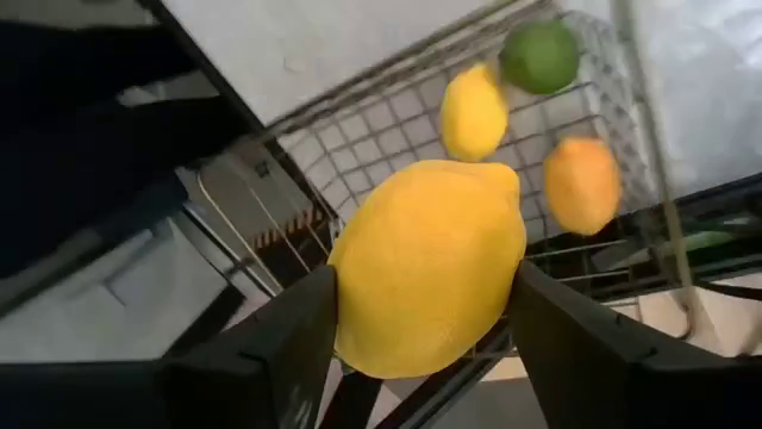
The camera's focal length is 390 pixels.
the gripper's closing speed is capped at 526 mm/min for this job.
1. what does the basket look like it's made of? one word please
metal
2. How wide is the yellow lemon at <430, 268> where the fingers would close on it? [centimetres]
4.8
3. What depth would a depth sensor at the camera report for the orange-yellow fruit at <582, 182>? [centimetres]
27.2
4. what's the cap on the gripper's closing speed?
526 mm/min
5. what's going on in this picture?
a dark gripper is holding a yellow fruit that looks like a lemon above a wire basket with a few more fruits in it.
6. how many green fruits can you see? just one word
one
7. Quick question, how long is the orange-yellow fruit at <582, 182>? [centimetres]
7.4
